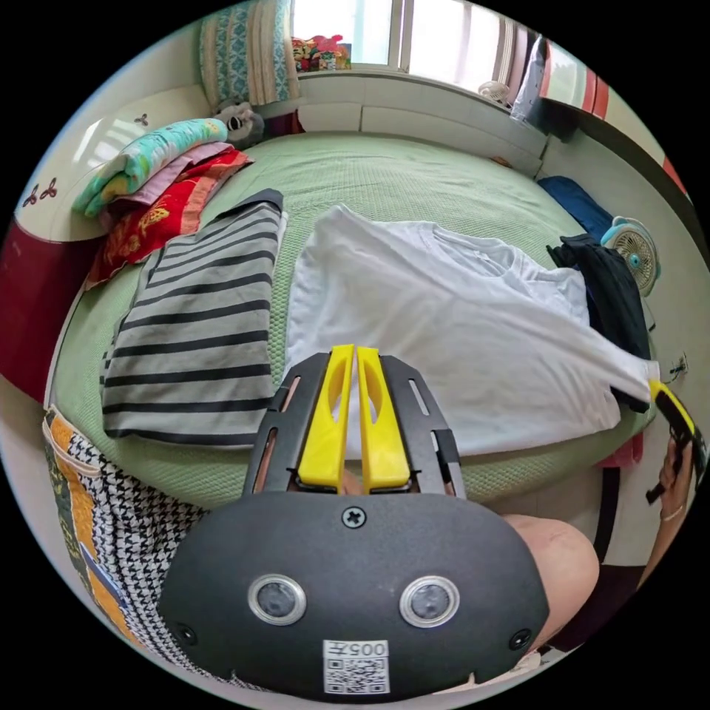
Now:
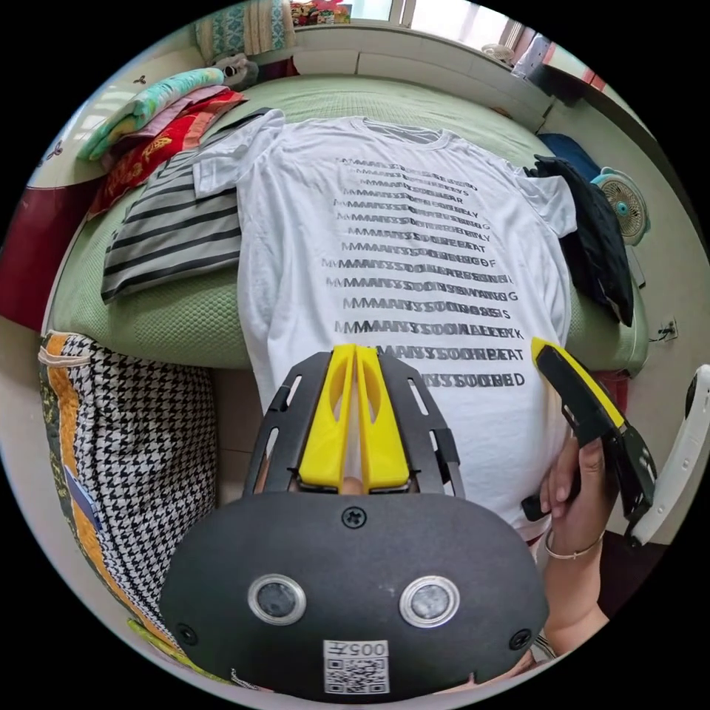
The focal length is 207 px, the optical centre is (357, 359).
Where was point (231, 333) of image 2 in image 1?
hidden
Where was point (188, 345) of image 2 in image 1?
[212, 504]
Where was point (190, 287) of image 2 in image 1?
[205, 453]
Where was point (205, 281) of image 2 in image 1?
[221, 452]
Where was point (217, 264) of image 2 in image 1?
[234, 445]
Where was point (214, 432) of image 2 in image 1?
hidden
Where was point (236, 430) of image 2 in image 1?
hidden
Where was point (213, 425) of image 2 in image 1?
hidden
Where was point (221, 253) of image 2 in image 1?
[236, 430]
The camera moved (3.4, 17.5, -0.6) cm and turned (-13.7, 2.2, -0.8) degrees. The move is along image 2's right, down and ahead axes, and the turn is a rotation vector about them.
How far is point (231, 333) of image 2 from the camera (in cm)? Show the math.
Same point in image 1: hidden, so can't triangulate
Estimated depth ≈ 25.3 cm
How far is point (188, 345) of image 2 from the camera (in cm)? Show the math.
Same point in image 1: (212, 504)
Lens distortion: too large to triangulate
Estimated depth ≈ 25.2 cm
